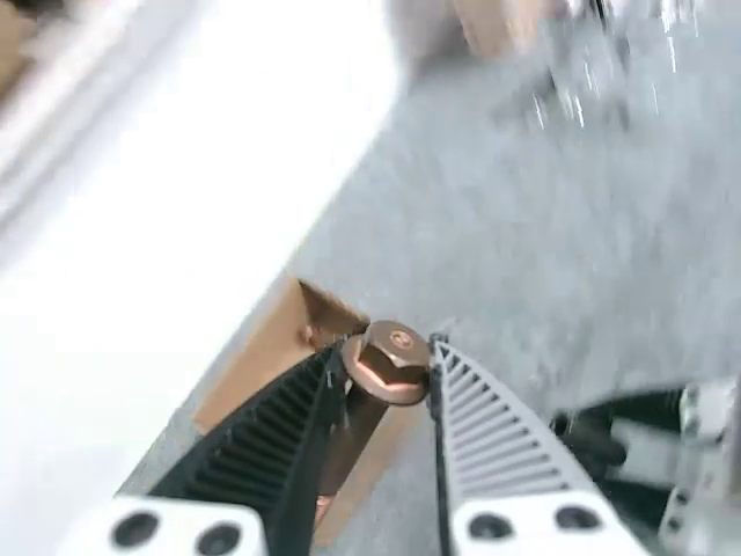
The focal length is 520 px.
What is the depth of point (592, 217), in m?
0.426
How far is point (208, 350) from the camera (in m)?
0.533
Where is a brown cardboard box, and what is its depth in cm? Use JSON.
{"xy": [276, 346], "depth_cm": 47.7}
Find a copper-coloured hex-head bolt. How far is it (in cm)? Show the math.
Location: (387, 359)
Opposite edges: (342, 358), (429, 366)
Size in the image = sqrt((429 - 342)**2 + (366 - 358)**2) = 87 px
Real size ~ 2.0 cm
Distance from the camera = focal length * real size / size in the image = 520 * 2.0 / 87 = 12.0 cm
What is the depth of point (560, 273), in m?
0.414
